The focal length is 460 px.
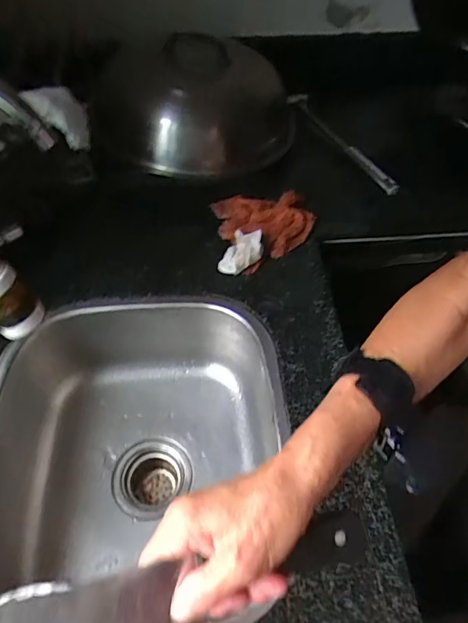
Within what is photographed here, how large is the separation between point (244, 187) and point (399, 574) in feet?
1.939

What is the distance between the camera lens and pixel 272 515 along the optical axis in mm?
272

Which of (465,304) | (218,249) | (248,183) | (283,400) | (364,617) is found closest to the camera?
(465,304)

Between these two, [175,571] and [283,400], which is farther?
[283,400]

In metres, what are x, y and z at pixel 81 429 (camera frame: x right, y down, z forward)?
(-0.223, 0.174, 0.672)

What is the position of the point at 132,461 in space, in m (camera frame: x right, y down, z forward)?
(-0.149, 0.220, 0.673)

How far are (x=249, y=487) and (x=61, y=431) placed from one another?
45.1 cm

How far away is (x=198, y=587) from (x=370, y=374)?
17.8 cm

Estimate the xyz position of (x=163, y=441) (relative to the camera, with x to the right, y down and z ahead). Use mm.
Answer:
(-107, 196, 691)

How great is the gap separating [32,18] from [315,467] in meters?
0.944

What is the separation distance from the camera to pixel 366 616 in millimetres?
412

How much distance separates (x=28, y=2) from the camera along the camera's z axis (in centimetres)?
81.6

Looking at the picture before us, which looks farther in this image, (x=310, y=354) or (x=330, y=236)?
(x=330, y=236)

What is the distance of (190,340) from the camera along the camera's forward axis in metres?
0.708

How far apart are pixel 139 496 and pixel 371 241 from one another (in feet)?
1.769

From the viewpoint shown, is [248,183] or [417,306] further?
[248,183]

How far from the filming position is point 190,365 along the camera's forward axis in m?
0.738

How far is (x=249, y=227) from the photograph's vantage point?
27.65 inches

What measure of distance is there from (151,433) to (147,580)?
405 mm

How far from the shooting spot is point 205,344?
2.354 feet

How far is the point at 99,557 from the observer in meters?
0.587

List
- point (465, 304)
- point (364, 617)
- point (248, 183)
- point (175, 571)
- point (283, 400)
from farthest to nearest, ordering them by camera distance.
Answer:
1. point (248, 183)
2. point (283, 400)
3. point (364, 617)
4. point (465, 304)
5. point (175, 571)

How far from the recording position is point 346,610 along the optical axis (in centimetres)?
41.4
